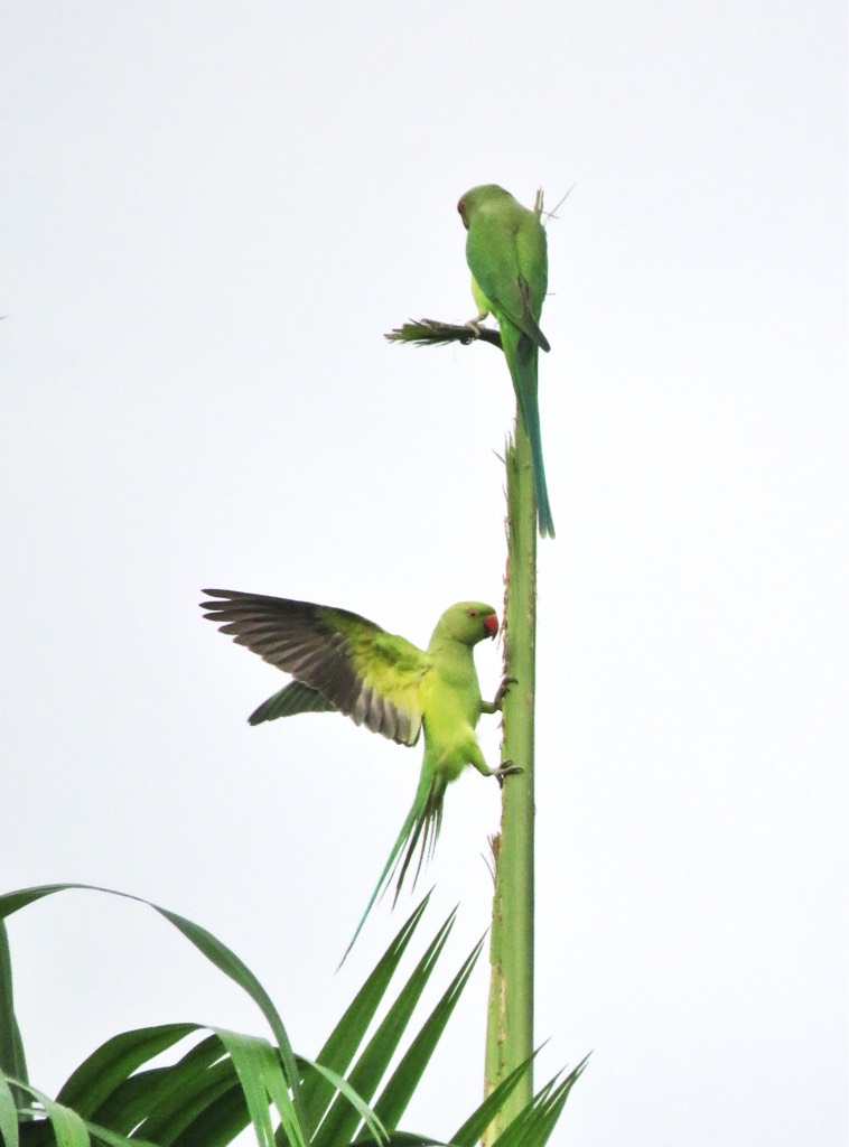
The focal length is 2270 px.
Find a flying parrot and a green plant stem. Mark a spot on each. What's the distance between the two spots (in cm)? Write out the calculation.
Flying parrot: at (376, 693), depth ≈ 261.2 cm
Green plant stem: at (513, 798), depth ≈ 204.1 cm
Difference across the image ≈ 14.9 cm
Depth difference = 261.2 − 204.1 = 57.1 cm
Distance = √(difference across the image² + depth difference²) = √(14.9² + 57.1²) = 59.0 cm
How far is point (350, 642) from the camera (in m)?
2.623
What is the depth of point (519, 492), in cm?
213.6
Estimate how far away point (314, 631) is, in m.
2.614
